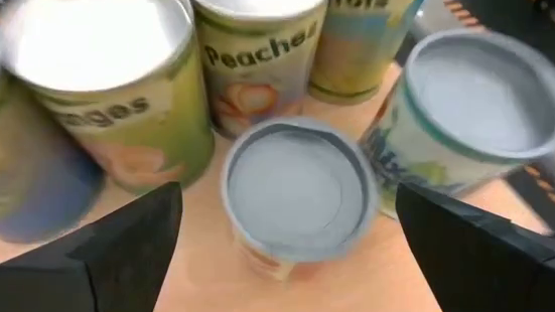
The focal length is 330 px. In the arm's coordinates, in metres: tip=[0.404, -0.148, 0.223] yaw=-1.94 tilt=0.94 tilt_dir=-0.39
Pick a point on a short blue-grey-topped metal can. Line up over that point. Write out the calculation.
Short blue-grey-topped metal can: at (296, 191)
Going straight down, the gripper lands at: (288, 218)
Error right in the picture ≈ 0.004 m
Error up in the picture ≈ 0.011 m
Picture right, in the arm's axes = (cos(yaw), sin(yaw)) = (cos(-1.94), sin(-1.94)) = (-0.361, -0.933)
Picture up, in the arm's axes = (-sin(yaw), cos(yaw)) = (0.933, -0.361)
Move = error right × picture right + error up × picture up = 0.004 × (-0.361, -0.933) + 0.011 × (0.933, -0.361) = (0.009, -0.008) m
Target = tip + move = (0.404, -0.148) + (0.009, -0.008) = (0.413, -0.156) m
Length of the move = √(0.009² + (-0.008)²) = 0.012 m
Lined up already (within 0.02 m)? 0.012 < 0.02, so yes
